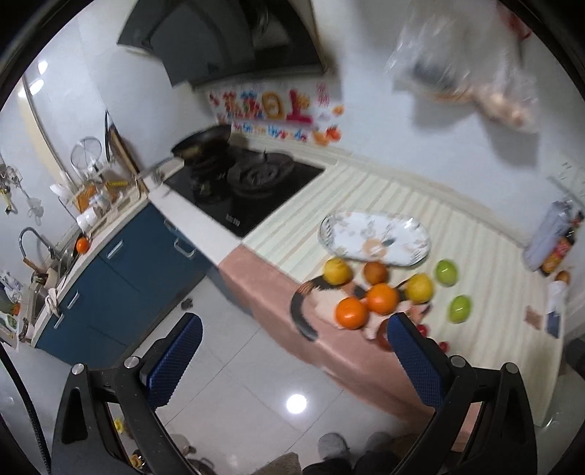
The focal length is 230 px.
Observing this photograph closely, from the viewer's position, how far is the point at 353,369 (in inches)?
14.21

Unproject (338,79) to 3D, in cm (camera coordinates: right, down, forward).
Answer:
(13.4, -51.1, 52.8)

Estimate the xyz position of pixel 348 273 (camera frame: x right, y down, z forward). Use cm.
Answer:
(11.3, 5.2, 45.3)

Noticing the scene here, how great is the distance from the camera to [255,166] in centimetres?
80.6

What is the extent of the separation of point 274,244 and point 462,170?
57.5cm

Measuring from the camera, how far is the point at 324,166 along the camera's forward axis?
0.79m

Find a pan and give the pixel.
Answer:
(203, 140)

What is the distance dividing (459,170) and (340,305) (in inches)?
19.93

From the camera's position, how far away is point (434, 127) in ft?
1.47

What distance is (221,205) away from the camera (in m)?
0.73

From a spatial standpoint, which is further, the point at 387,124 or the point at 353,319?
the point at 387,124

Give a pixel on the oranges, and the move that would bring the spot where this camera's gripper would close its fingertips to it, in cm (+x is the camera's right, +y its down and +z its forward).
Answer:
(382, 299), offset (16.6, 6.0, 26.1)

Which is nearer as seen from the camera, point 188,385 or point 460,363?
point 460,363

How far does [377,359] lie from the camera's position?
0.36 m

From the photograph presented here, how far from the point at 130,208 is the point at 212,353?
935 millimetres

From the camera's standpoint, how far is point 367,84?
48.5 cm

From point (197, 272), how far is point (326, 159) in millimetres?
1160

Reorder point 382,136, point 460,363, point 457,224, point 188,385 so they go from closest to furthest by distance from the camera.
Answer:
point 460,363, point 457,224, point 382,136, point 188,385

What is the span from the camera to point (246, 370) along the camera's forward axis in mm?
1088
